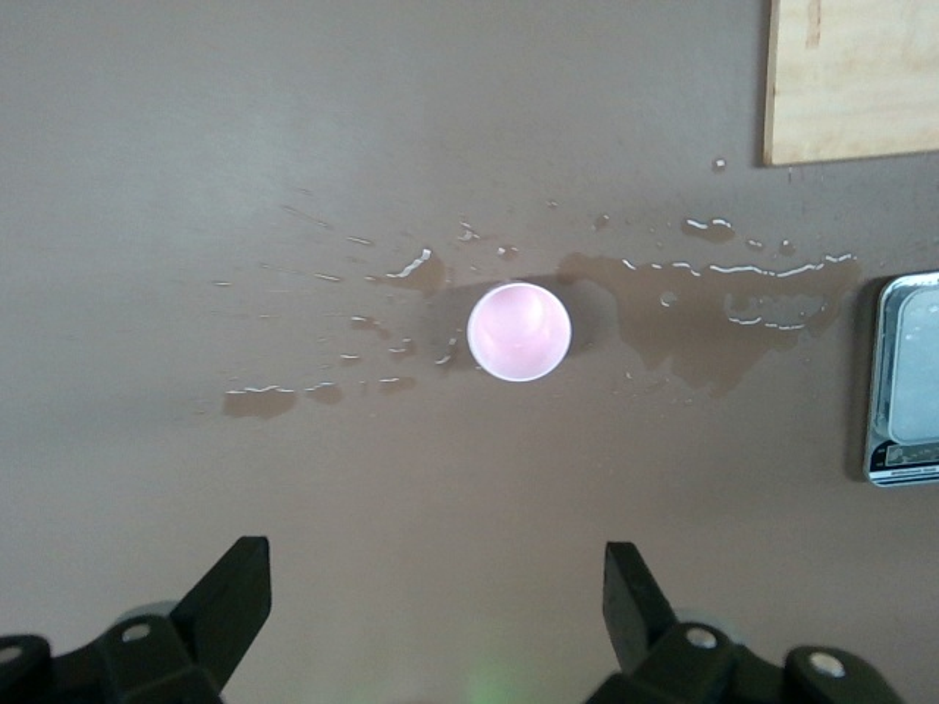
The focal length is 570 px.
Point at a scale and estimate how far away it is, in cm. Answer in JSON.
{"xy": [901, 453], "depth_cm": 52.7}
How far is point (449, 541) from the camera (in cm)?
58.6
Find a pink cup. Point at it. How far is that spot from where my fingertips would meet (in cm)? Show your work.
Where the fingertips would meet: at (438, 573), depth ≈ 16.4 cm
Pink cup: at (520, 323), depth ≈ 48.5 cm
Ahead = object depth − fingertip depth = 48.5 − 16.4 = 32.1 cm
Right of the fingertips ≈ 4.9 cm
Down from the fingertips ≈ -9.2 cm
Distance = √(ahead² + right² + down²) = √(32.1² + 4.9² + (-9.2)²) = 33.7 cm
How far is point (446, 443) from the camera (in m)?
0.553
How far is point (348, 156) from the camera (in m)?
0.474
